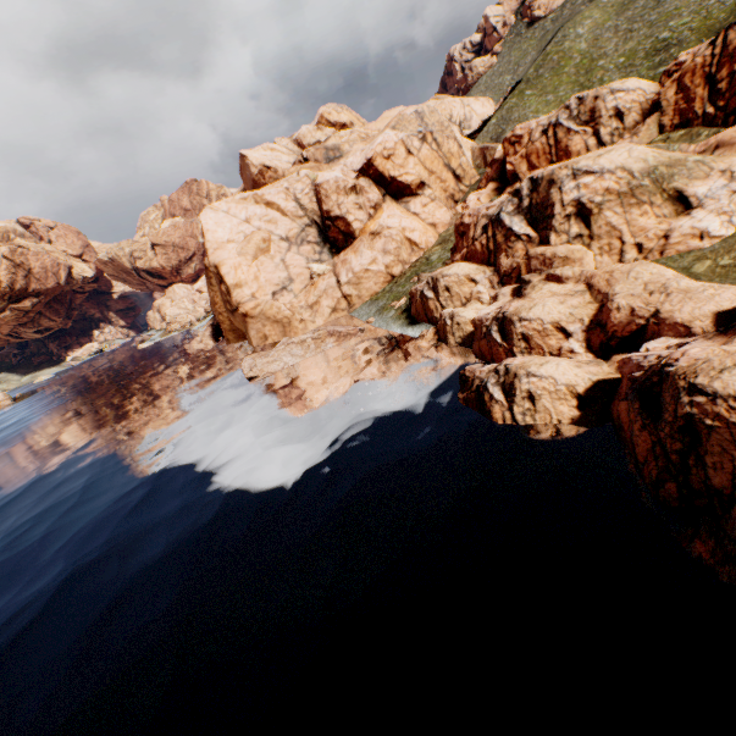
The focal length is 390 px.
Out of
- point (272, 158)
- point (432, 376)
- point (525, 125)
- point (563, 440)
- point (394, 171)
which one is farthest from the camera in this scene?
point (272, 158)

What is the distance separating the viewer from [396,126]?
60544mm

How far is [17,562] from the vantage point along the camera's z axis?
2182cm

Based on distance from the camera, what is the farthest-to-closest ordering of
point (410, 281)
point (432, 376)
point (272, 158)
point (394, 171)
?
1. point (272, 158)
2. point (394, 171)
3. point (410, 281)
4. point (432, 376)

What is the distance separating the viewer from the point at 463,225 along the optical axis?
36.4m

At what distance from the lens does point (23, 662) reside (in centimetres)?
1480

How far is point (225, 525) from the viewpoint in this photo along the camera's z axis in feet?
60.0

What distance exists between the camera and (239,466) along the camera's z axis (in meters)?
23.2

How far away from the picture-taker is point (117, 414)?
44.7m

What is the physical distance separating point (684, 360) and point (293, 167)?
67.2 meters

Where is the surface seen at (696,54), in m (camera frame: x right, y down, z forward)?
(32.38, -30.89, 38.22)

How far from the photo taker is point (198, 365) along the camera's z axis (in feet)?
180

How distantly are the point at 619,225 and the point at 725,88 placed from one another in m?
22.7

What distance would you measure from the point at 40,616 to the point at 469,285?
104 ft

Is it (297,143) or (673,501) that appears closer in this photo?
(673,501)

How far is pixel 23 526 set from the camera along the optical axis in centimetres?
2578

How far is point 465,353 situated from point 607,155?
15719 mm

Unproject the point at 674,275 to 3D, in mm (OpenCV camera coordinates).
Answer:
(14542, -4398, 18271)

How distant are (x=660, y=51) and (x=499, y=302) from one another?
199ft

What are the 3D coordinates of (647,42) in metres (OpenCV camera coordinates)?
(44.37, -51.65, 61.70)

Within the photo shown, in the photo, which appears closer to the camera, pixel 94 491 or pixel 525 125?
pixel 94 491

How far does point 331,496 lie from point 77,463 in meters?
28.4

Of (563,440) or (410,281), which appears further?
(410,281)
